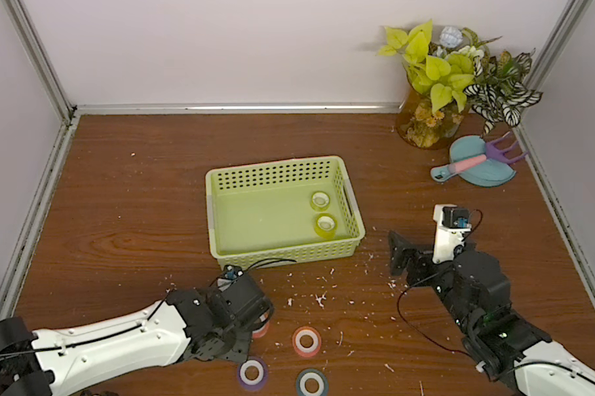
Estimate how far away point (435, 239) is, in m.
0.745
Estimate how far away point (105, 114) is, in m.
1.251
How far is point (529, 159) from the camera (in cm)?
117.8
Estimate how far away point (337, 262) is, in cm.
95.9
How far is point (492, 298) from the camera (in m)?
0.618
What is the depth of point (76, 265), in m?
0.981
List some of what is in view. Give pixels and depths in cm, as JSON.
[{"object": "green leafy plant", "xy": [490, 88], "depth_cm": 91.3}, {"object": "pink purple toy rake", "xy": [492, 153], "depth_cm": 113.3}, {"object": "blue tape roll", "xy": [312, 383], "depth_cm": 81.3}, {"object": "amber vase with flowers", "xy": [424, 126], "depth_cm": 110.4}]
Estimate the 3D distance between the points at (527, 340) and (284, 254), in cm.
42.8
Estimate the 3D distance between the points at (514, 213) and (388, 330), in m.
0.414
